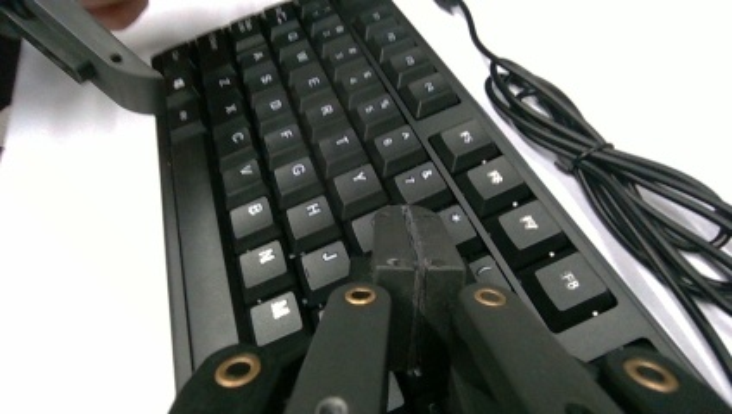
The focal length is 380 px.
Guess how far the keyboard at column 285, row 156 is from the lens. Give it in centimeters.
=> 14.3
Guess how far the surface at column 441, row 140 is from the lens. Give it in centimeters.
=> 13.3
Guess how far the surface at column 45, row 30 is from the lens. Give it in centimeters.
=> 11.1
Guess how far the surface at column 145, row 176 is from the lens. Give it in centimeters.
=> 17.5
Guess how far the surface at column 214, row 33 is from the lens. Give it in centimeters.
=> 19.7
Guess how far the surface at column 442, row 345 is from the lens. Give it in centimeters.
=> 7.5
